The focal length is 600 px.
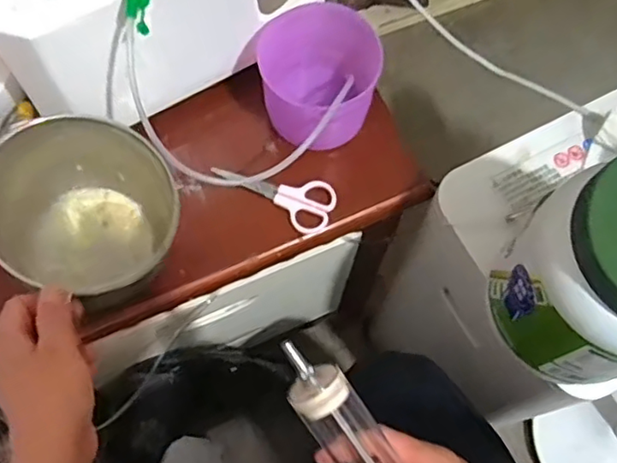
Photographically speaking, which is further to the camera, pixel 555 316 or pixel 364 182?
pixel 364 182

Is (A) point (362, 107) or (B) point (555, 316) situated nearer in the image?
(B) point (555, 316)

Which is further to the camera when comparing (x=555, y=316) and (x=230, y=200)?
(x=230, y=200)

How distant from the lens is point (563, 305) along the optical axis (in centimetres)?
39.6

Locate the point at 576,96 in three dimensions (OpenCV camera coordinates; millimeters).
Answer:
(482, -232, 1129)

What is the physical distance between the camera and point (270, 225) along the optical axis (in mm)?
561

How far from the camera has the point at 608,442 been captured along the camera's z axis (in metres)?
0.882

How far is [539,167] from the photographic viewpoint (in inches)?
22.44

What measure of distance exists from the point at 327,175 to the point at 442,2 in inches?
28.02

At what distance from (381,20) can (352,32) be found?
2.023 ft

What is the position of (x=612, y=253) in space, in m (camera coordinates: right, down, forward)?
(0.183, 0.016, 0.362)

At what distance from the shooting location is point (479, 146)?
3.658 feet

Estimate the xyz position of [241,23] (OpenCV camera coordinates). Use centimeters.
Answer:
(-6.0, -18.2, 57.6)

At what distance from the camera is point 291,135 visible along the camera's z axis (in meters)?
0.580

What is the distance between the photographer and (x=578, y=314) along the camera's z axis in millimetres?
390

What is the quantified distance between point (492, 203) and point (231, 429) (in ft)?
1.564

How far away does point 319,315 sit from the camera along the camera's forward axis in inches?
32.42

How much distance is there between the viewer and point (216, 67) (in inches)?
23.53

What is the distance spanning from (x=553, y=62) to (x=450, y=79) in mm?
185

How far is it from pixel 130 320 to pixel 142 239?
79mm

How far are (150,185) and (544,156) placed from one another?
36.0 cm
